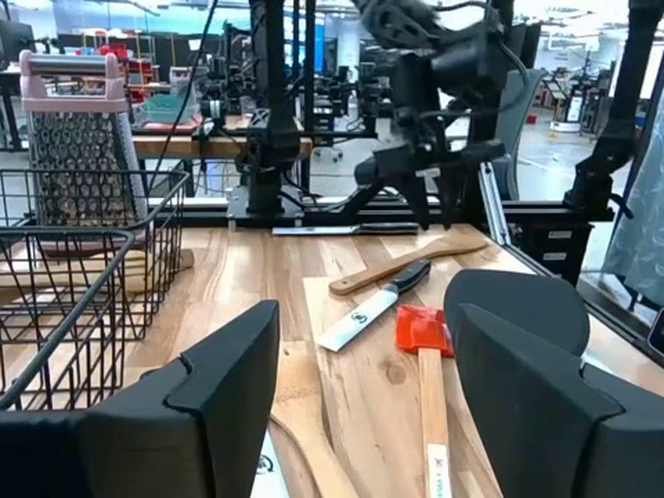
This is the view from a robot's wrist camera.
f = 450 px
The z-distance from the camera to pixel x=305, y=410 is 34.0 cm.
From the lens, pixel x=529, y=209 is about 86.2 cm away.
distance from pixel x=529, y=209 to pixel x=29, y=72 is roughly 85.4 cm
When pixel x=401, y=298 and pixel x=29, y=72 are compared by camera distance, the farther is pixel x=29, y=72.
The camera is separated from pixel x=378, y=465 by 29.6 cm.
